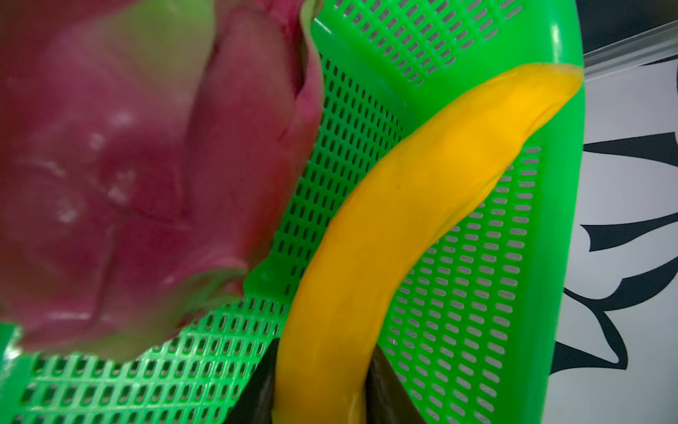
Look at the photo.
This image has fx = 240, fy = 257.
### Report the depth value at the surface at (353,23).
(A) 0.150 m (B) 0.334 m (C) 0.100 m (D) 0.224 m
(A) 0.150 m

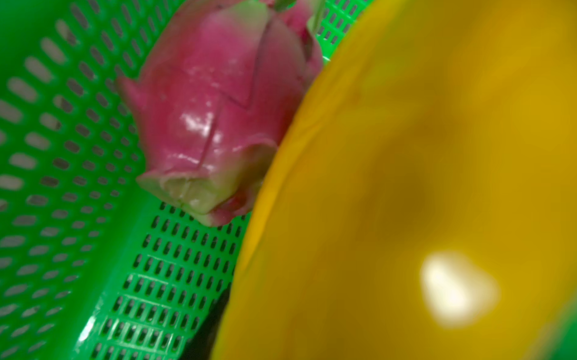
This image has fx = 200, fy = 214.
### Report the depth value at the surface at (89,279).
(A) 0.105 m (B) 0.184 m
(A) 0.105 m

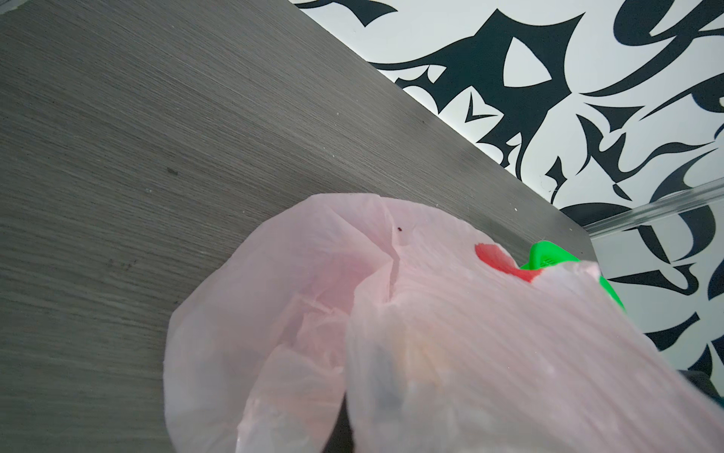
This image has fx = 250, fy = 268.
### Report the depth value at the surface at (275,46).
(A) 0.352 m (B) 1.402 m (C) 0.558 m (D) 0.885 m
(A) 0.352 m

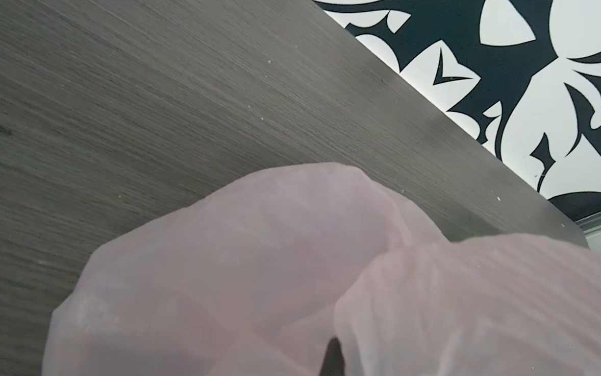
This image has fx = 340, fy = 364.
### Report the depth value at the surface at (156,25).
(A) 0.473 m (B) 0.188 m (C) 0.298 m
(C) 0.298 m

